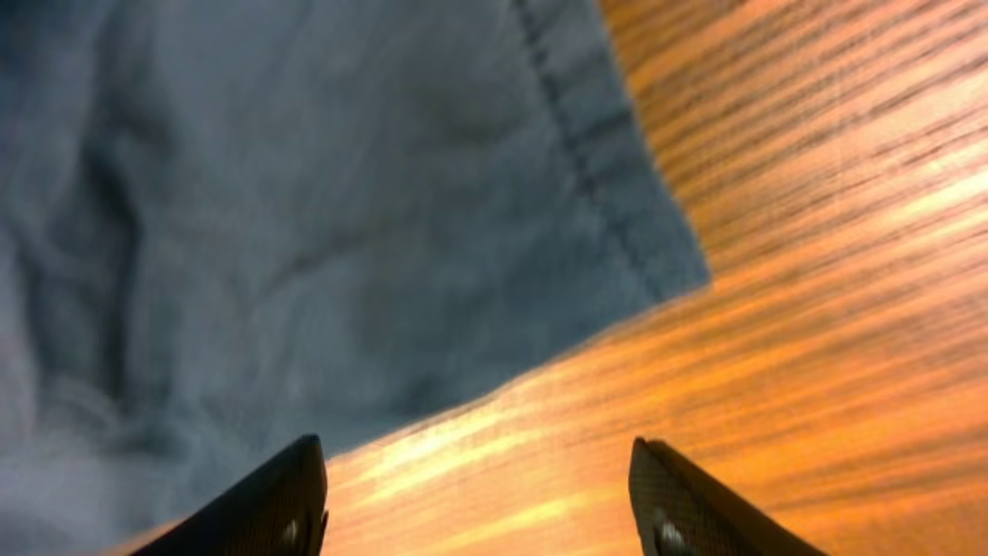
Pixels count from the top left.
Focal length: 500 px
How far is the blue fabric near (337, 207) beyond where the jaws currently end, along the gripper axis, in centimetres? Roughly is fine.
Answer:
4
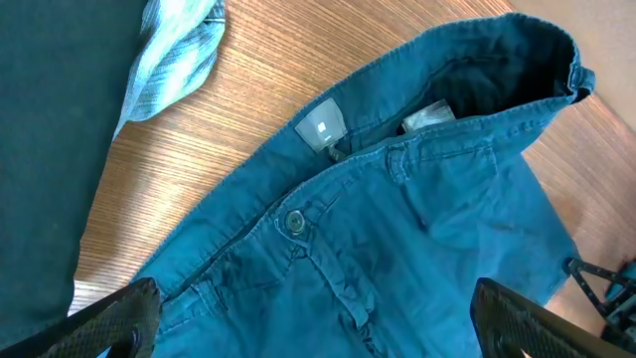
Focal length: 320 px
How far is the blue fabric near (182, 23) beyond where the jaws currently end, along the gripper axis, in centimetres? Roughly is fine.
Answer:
12
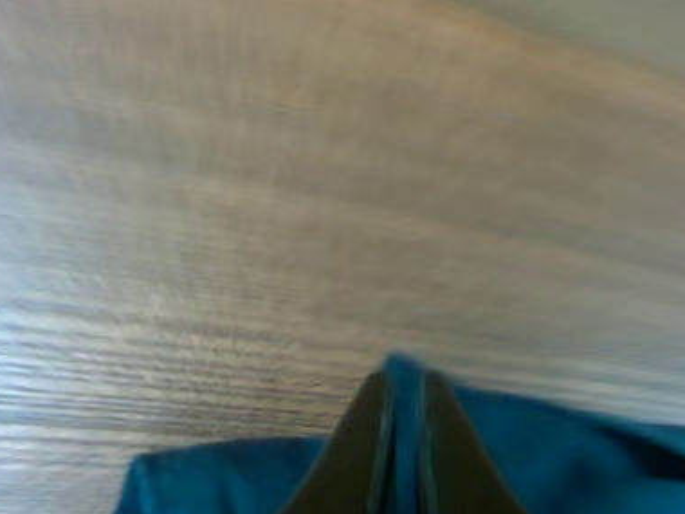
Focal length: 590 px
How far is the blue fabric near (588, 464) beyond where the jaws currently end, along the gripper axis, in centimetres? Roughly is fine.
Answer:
6
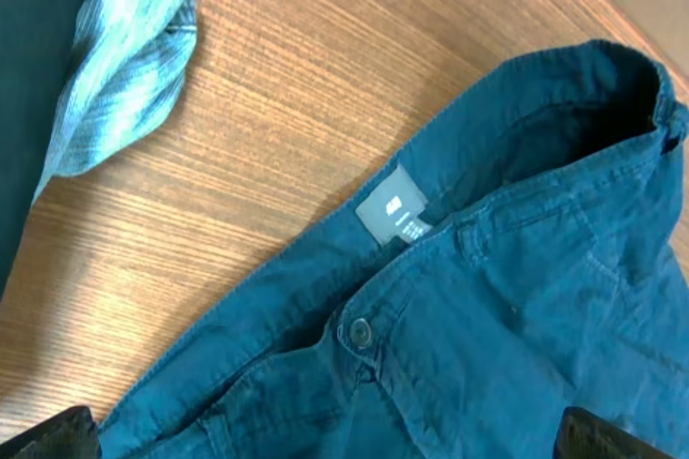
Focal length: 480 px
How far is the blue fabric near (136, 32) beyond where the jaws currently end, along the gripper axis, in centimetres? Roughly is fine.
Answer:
12
